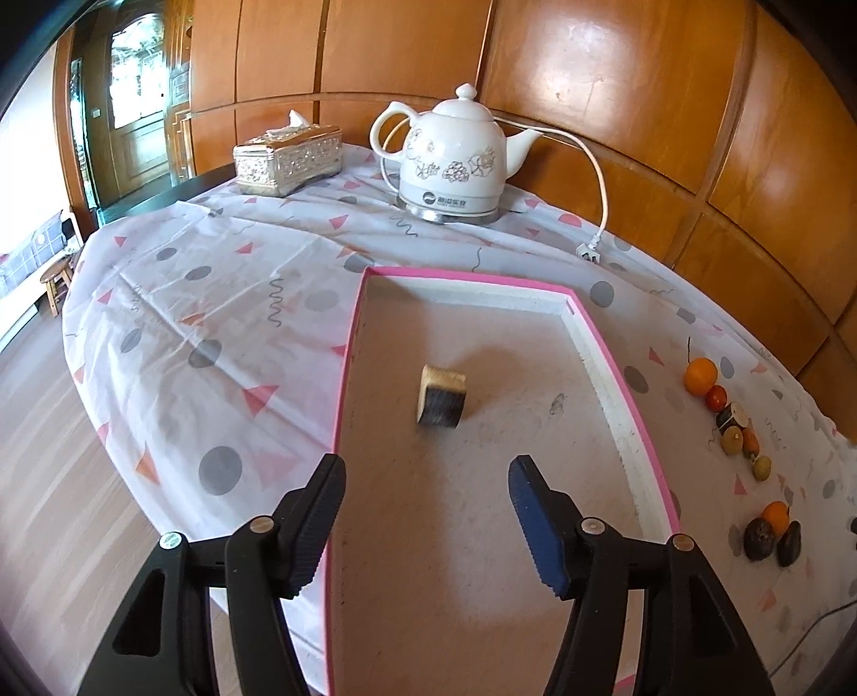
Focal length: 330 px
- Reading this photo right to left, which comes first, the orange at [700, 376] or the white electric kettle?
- the orange
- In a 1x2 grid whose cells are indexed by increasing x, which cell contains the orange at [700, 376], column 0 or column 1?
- column 1
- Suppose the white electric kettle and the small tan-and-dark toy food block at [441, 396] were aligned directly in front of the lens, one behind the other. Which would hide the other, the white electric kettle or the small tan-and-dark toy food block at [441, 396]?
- the small tan-and-dark toy food block
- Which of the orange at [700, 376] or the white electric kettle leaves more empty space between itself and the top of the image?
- the orange
